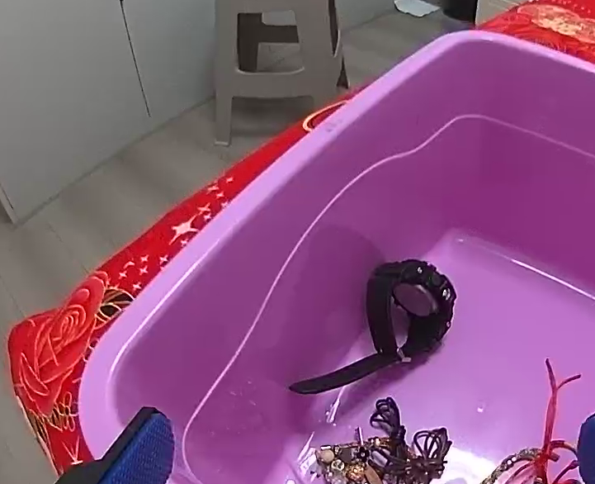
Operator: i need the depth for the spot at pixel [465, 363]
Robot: 35.6 centimetres.
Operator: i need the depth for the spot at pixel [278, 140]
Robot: 57.3 centimetres.
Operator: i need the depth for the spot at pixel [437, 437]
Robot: 31.6 centimetres.
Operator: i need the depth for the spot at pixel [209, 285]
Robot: 21.0 centimetres.
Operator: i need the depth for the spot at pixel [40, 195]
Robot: 134.8 centimetres.
